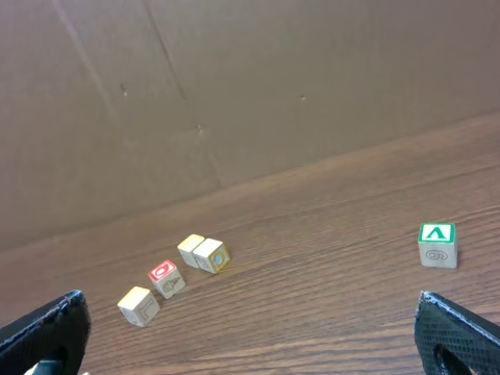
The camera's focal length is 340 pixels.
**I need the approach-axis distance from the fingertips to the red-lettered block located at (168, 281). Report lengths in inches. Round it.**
10 in.

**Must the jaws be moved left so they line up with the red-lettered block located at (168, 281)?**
Yes.

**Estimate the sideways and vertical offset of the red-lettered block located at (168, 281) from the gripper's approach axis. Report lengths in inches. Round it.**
Left 4 in, down 8 in.

